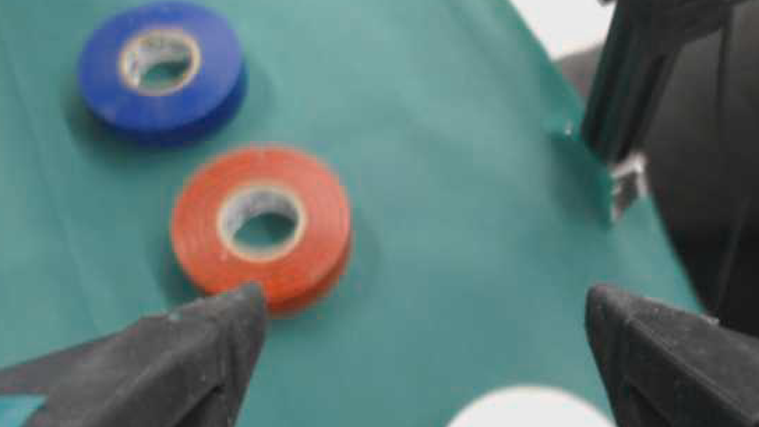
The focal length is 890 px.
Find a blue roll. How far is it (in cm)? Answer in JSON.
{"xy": [166, 34], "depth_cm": 42.7}
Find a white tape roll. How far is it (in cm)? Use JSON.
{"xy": [544, 424], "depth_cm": 34.0}
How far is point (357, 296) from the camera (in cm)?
38.5
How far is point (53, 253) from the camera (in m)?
0.393
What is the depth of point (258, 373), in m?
0.369
